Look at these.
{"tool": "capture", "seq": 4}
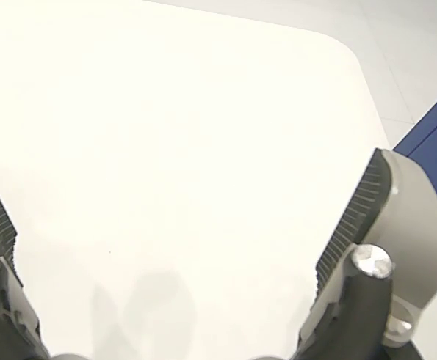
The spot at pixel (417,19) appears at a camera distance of 220.1 cm.
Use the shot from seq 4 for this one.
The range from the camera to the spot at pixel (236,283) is 23.9 cm.
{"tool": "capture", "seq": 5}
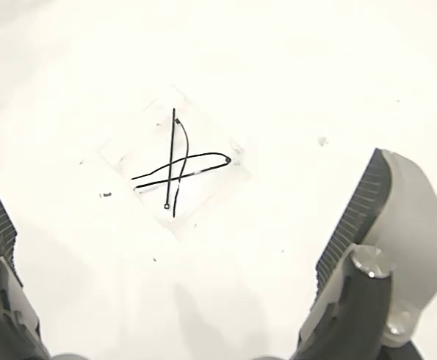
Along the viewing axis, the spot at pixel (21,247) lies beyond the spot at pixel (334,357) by 24.5 cm.
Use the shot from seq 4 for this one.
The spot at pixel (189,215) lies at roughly 25.9 cm from the camera.
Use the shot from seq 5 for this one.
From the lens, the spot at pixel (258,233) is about 31.5 cm away.
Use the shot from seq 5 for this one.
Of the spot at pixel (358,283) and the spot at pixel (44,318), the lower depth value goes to the spot at pixel (358,283).
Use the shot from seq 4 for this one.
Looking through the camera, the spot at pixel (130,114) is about 29.9 cm away.
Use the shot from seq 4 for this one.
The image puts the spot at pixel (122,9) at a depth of 38.5 cm.
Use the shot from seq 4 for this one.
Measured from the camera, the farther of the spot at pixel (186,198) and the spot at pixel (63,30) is the spot at pixel (63,30).
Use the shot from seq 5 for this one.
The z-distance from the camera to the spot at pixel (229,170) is 32.8 cm.
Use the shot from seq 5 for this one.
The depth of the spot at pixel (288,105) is 34.1 cm.
